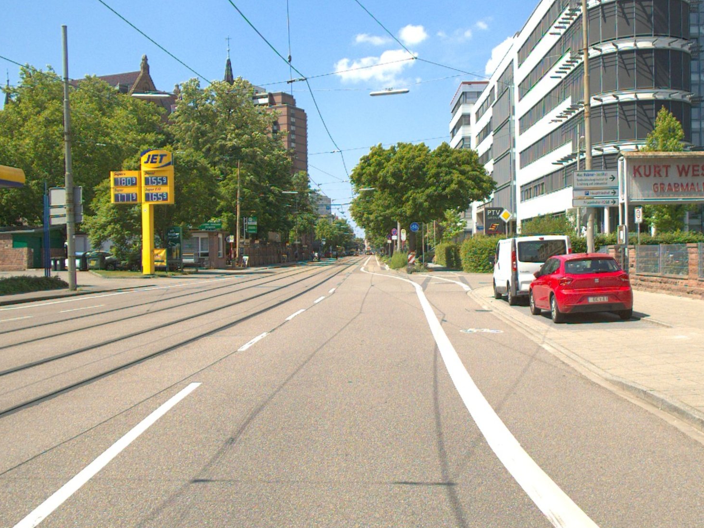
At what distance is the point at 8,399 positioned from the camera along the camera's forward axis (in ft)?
28.6

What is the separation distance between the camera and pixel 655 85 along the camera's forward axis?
47.8 metres

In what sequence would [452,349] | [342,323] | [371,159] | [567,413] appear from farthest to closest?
1. [371,159]
2. [342,323]
3. [452,349]
4. [567,413]

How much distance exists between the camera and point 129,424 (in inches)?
276

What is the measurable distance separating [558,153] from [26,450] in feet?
184

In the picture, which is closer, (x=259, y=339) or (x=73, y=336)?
(x=259, y=339)

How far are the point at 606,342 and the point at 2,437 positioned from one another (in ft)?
31.0

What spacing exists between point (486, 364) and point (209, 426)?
5.01 metres

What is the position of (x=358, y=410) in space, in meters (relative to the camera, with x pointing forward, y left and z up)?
(7.63, -0.06, -1.37)

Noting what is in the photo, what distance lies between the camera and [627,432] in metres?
6.63

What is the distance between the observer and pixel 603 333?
558 inches

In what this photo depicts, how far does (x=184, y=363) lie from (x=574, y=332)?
7.50 m

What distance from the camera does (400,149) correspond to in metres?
56.6

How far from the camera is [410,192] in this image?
176 feet

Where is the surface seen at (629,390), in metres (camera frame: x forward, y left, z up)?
(8.82, -3.21, -1.40)

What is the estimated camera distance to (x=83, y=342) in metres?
14.2

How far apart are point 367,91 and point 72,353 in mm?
23221

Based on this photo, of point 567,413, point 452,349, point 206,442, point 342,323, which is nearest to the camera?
point 206,442

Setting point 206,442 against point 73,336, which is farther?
point 73,336

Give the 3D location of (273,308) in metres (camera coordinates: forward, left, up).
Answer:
(21.93, 2.21, -1.19)

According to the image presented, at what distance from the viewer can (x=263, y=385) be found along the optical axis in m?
8.86

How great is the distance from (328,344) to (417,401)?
17.1 ft
